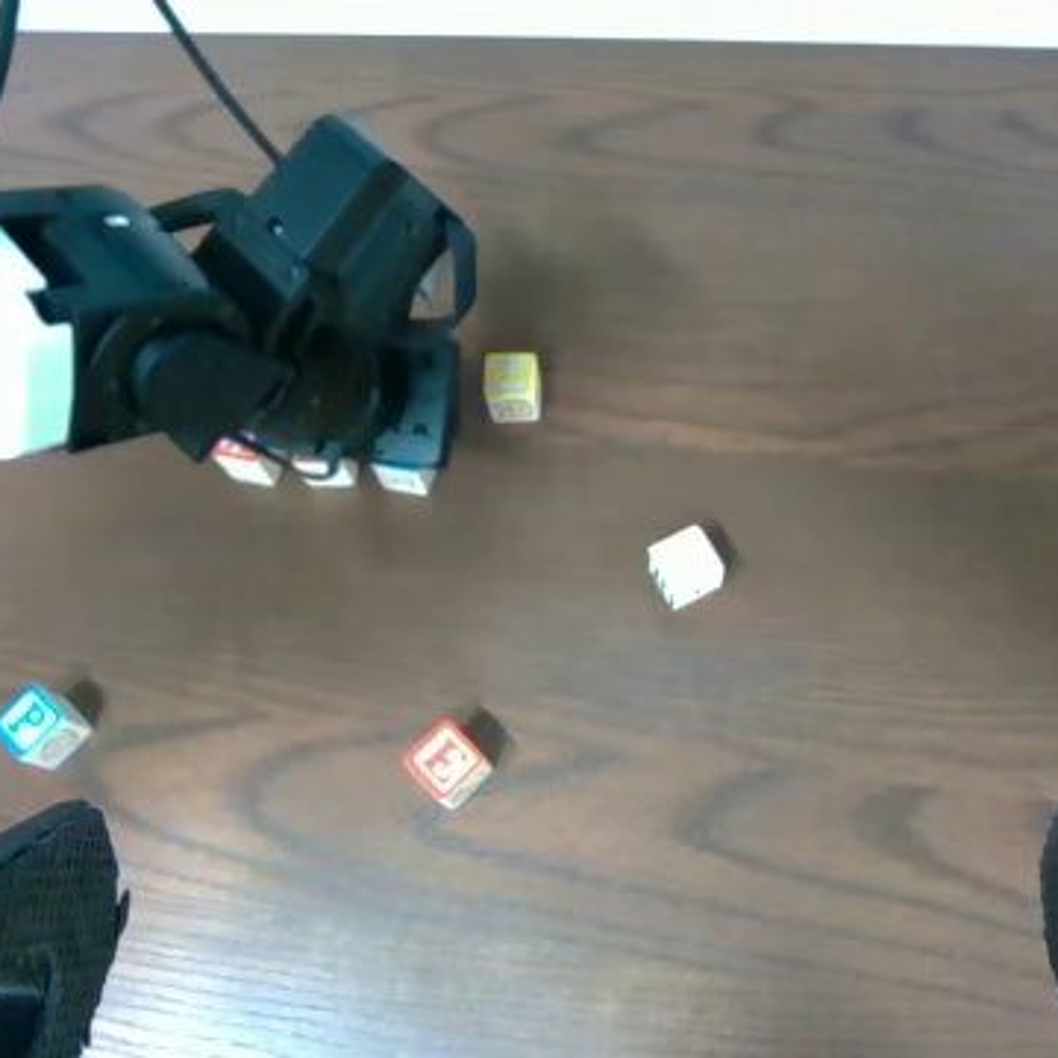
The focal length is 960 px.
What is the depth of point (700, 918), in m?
0.465
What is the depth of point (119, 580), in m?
0.564
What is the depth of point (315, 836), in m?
0.496
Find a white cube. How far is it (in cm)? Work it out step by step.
Pixel: (39, 730)
Endpoints: (15, 703), (69, 757)
Size in pixels = √((69 - 15)² + (757 - 703)²) = 76 px
Actual size ≈ 4.0 cm
Distance = focal length · actual size / size in pixels = 960 · 4.0 / 76 = 50.5 cm
